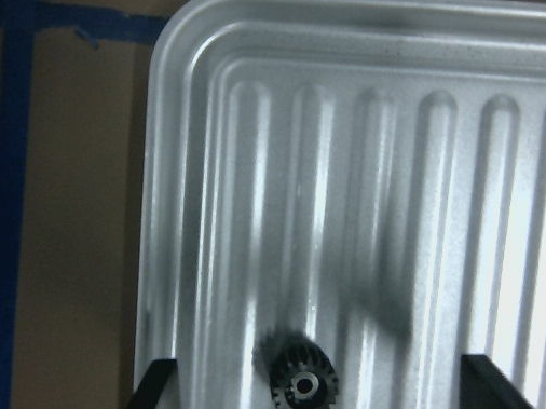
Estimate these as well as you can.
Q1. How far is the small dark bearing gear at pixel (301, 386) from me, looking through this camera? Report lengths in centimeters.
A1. Approx. 16.3 centimetres.

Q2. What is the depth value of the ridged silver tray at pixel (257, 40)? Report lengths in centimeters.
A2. Approx. 15.9 centimetres.

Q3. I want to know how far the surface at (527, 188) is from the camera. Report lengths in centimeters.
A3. Approx. 16.4 centimetres.

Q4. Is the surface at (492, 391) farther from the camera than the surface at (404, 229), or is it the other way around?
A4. The surface at (404, 229).

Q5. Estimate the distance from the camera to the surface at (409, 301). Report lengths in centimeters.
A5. Approx. 16.9 centimetres.

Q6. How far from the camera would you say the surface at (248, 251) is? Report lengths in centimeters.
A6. Approx. 16.7 centimetres.

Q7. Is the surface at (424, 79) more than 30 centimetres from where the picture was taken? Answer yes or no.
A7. No.

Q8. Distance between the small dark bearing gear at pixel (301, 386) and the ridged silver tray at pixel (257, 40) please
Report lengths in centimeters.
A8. Approx. 11.2 centimetres.

